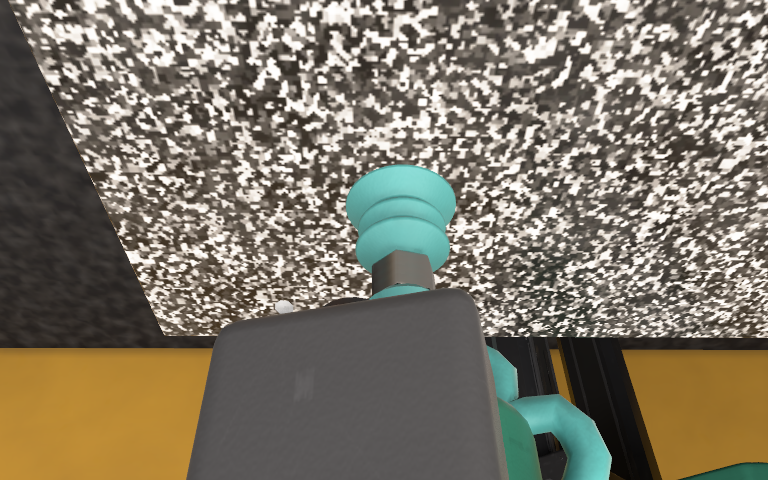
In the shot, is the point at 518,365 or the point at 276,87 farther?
the point at 518,365

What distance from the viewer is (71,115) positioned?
11.91 inches

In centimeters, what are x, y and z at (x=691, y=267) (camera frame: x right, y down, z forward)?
(20.6, 1.8, 39.8)

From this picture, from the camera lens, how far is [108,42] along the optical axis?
27.3 centimetres

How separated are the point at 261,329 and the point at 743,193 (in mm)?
359

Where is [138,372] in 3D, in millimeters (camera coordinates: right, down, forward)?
(-815, 440, 1978)

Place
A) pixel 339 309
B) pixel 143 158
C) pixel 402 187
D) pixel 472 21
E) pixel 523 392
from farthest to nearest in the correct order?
pixel 523 392 > pixel 143 158 > pixel 472 21 > pixel 402 187 > pixel 339 309

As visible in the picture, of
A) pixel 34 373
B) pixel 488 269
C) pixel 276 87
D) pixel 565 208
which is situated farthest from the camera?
pixel 34 373

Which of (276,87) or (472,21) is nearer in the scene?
(472,21)

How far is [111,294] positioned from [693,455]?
1844 millimetres

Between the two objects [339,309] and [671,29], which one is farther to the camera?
[671,29]

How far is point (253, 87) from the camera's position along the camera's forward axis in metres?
0.291

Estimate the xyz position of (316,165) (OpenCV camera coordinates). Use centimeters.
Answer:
(-3.7, -4.1, 32.9)

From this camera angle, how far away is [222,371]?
67mm

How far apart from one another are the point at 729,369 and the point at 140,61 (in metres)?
2.235

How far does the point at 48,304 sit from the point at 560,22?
1.957m

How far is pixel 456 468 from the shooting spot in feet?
0.175

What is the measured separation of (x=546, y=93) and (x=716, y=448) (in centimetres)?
195.0

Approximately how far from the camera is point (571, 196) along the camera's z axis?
348 millimetres

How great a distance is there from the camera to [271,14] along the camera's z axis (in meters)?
0.263

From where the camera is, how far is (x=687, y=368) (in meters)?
2.027

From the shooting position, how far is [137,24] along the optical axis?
0.873ft

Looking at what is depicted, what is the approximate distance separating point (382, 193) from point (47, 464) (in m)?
2.038
